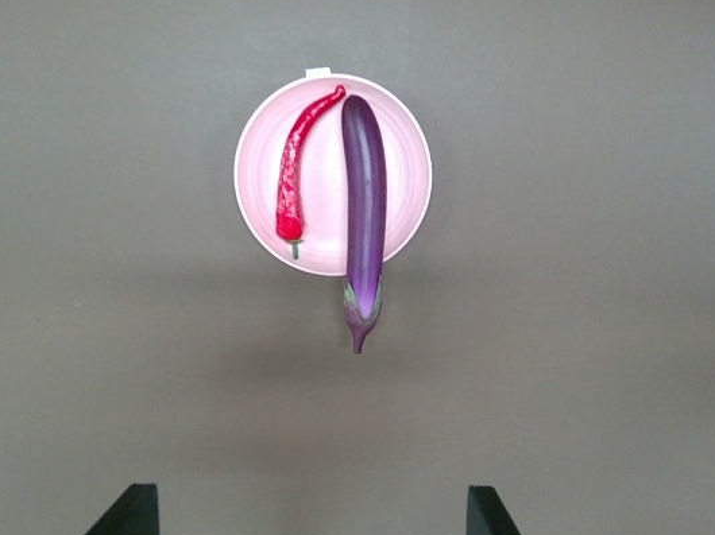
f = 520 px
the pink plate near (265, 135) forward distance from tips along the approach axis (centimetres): 38
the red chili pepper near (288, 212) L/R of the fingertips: left
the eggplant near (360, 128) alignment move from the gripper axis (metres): 0.02 right; 0.19 up
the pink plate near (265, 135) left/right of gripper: left
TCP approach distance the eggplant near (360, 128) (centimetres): 35
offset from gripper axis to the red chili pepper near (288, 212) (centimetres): 5 left; 12 up
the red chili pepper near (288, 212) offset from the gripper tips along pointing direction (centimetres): 38
